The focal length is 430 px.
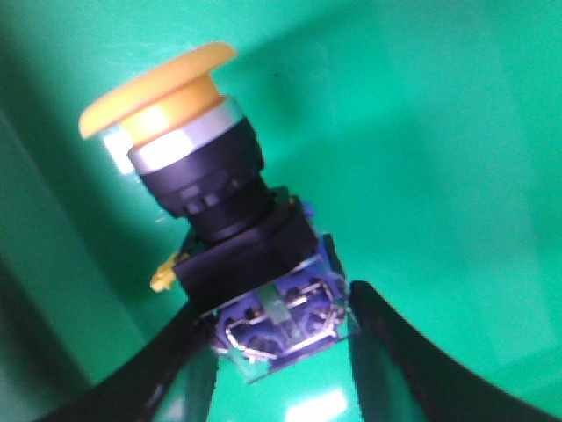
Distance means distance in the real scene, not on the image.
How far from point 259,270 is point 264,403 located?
130 mm

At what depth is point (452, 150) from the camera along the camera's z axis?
17.0 centimetres

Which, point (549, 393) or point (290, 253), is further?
point (549, 393)

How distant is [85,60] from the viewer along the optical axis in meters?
0.15

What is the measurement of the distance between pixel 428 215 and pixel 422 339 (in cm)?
9.9

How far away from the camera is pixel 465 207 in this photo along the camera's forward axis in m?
0.18

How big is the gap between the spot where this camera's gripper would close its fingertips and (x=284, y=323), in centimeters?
1.6

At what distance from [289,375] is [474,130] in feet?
0.42

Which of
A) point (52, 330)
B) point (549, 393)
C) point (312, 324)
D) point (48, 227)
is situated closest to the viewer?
point (312, 324)

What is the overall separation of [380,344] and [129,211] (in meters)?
0.12

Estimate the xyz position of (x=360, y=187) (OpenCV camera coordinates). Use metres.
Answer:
(0.033, -0.005, 0.172)

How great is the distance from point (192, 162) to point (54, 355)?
3.06 inches

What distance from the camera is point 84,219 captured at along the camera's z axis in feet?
0.54

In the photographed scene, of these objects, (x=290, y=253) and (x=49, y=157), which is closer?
(x=290, y=253)

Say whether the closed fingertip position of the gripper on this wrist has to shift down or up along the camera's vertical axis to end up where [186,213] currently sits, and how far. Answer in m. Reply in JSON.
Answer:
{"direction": "up", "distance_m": 0.029}

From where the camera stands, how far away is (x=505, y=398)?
65mm

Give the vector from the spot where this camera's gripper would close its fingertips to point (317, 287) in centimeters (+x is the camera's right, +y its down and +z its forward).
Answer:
(0.6, -1.2, -1.7)

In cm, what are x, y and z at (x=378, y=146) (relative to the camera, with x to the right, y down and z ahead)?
(3.9, -2.1, 16.8)

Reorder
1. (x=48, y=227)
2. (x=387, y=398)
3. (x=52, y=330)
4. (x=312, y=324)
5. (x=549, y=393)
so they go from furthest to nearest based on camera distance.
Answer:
(x=549, y=393), (x=48, y=227), (x=52, y=330), (x=312, y=324), (x=387, y=398)

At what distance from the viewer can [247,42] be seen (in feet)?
0.51

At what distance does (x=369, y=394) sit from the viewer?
0.10 m

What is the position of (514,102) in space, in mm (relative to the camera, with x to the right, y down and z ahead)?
(89, -37, 166)

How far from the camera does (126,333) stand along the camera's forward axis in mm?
168

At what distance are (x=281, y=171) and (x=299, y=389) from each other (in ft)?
0.33

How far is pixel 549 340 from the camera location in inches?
7.73

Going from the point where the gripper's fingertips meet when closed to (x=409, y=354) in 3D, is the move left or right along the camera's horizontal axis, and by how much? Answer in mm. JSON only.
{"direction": "right", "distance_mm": 21}

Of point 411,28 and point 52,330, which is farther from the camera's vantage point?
point 411,28
